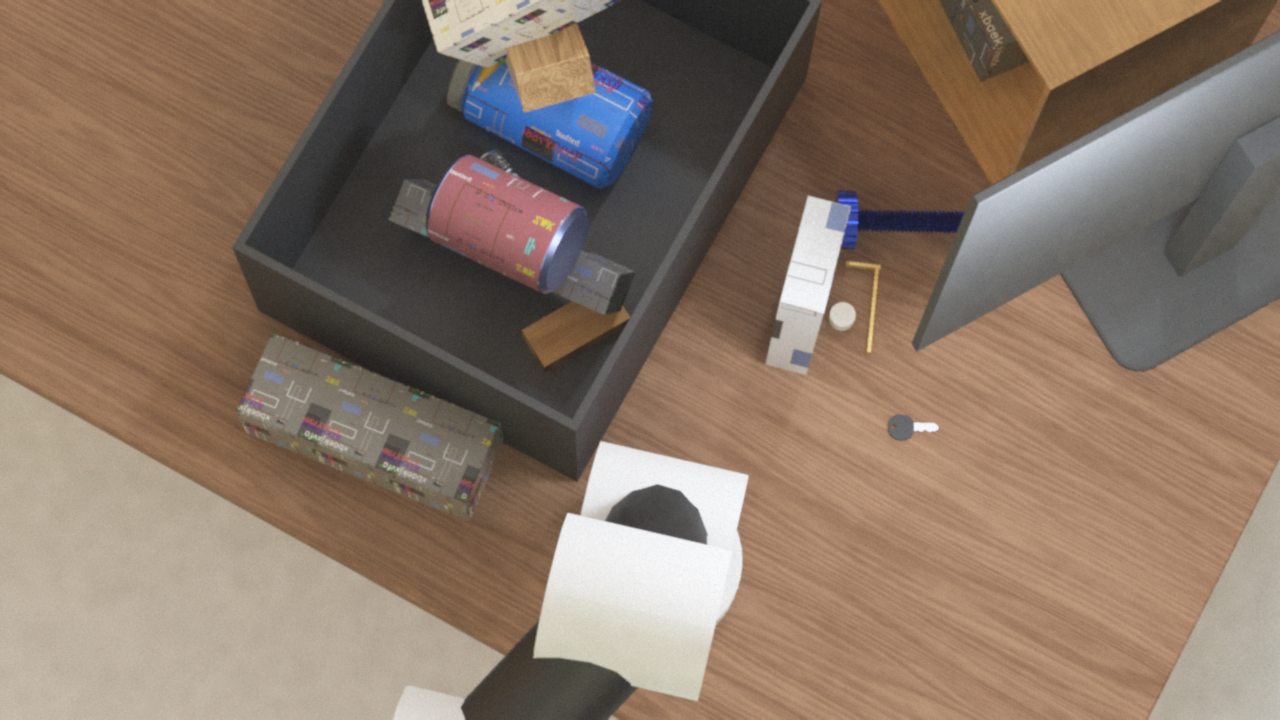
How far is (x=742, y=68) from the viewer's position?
2.31 m

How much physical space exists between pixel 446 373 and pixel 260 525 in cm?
82.1

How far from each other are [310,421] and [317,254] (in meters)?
0.17

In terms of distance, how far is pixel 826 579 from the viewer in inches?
86.45

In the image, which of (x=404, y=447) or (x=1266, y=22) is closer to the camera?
(x=404, y=447)

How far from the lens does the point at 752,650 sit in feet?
7.15

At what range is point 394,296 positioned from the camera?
225.1cm

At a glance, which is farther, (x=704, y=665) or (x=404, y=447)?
(x=404, y=447)

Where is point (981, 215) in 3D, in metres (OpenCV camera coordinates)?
(0.224, -0.095, 1.795)

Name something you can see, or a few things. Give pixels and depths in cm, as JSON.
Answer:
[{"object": "box", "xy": [370, 426], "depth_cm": 215.0}, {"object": "bolt", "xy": [893, 220], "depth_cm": 224.5}]

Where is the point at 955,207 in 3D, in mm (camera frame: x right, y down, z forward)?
(264, -127, 2282)

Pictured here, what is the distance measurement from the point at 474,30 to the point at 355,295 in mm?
272

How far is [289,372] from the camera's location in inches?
85.08

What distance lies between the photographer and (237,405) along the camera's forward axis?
2.23 m

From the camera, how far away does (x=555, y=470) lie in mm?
2216

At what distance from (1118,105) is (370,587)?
1035 mm

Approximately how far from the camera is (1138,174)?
1939mm

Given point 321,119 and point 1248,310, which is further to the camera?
point 1248,310
